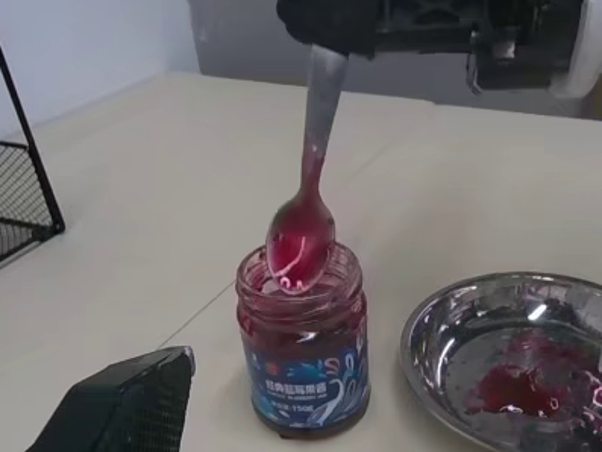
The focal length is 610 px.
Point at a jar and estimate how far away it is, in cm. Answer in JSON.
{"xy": [305, 340], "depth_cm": 24.4}
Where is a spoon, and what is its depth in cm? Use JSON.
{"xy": [301, 237], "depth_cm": 24.4}
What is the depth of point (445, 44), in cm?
22.0
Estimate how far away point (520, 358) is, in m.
0.315
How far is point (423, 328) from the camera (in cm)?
31.5
